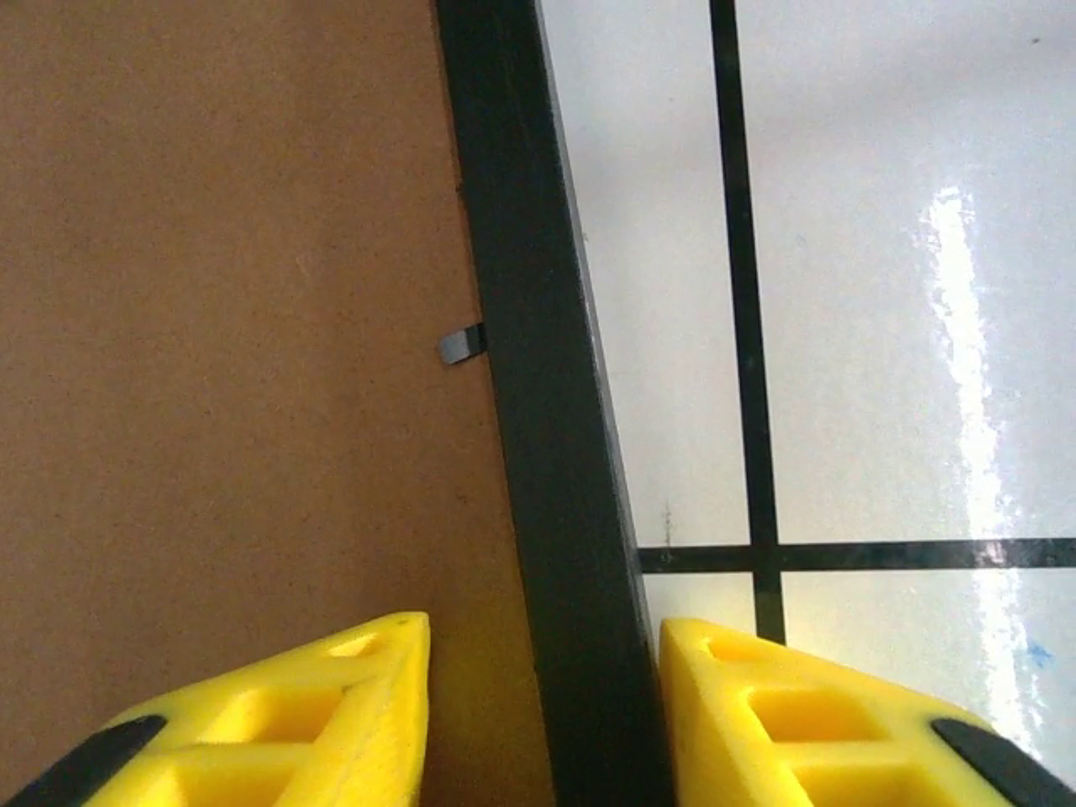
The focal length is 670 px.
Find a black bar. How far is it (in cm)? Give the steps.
Pixel: (580, 572)
Edge pixels: (498, 411), (606, 394)
Span in pixels = sqrt((606 - 498)**2 + (411 - 394)**2) = 109 px
Real span ~ 1.5 cm
Distance = focal length * real span / span in pixels = 670 * 1.5 / 109 = 9.2 cm
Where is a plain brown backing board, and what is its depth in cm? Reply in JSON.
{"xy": [247, 469], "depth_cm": 10.5}
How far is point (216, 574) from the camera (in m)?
0.105
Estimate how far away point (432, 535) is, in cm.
9.8
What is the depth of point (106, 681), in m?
0.107
